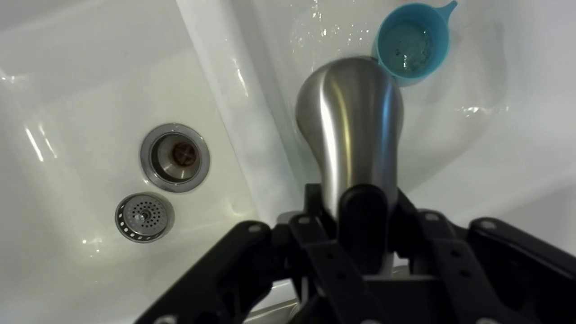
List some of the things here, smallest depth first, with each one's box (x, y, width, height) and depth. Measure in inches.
1. blue plastic cup: [375, 0, 83, 86], 19.2 in
2. metal sink drain: [115, 193, 58, 50], 20.9 in
3. metal sink drain: [140, 123, 70, 69], 21.5 in

